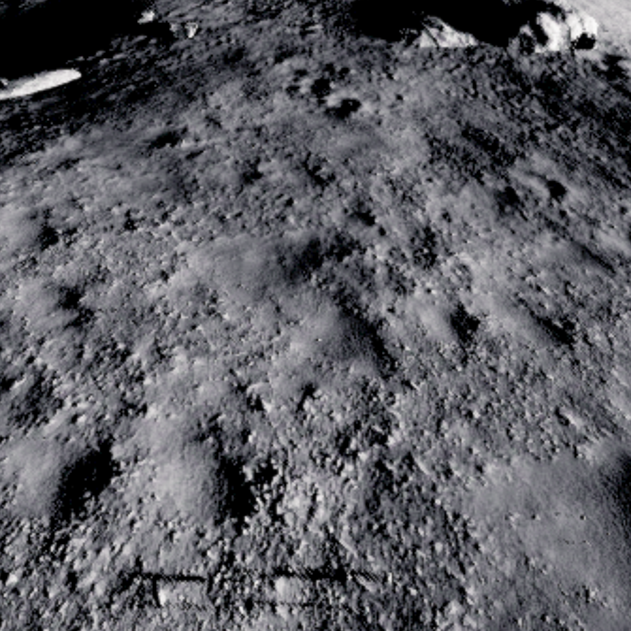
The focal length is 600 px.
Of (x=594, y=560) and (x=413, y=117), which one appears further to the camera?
(x=413, y=117)

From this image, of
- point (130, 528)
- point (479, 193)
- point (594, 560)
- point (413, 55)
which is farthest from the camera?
point (413, 55)

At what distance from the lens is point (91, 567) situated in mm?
3722

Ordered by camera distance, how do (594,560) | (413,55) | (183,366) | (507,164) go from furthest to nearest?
(413,55) → (507,164) → (183,366) → (594,560)

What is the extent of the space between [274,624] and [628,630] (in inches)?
85.7

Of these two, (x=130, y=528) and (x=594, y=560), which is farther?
(x=594, y=560)

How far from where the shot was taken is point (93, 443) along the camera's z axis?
4.47 m

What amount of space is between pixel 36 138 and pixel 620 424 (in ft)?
29.3

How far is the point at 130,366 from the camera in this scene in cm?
523

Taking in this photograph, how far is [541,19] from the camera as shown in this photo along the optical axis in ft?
58.3

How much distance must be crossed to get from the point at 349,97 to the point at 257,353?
888 centimetres

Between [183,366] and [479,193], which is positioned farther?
[479,193]

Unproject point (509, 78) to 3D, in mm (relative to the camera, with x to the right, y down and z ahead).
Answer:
(4940, -6158, 15593)

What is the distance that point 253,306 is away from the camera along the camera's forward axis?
6.32 meters

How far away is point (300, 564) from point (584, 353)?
157 inches

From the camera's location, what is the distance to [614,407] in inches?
231

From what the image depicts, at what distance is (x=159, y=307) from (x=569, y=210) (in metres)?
6.89

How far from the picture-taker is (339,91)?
13.0m

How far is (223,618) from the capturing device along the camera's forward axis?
3.68 meters

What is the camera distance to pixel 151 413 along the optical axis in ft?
15.8

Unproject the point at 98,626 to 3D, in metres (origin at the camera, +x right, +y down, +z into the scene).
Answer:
(-1.25, 1.76, 3.48)

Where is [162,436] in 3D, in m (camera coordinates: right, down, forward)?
(-1.19, 0.92, 4.66)

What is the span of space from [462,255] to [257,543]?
499 cm
